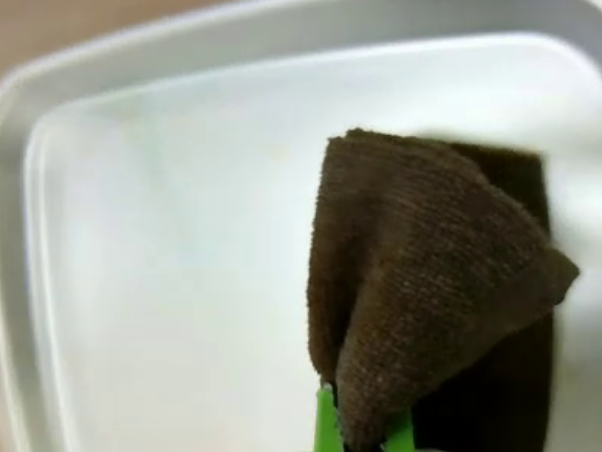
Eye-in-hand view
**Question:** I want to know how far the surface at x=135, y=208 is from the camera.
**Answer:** roughly 246 millimeters

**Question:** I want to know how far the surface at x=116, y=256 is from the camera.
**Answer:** roughly 253 millimeters

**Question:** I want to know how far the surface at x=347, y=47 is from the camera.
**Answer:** roughly 194 millimeters

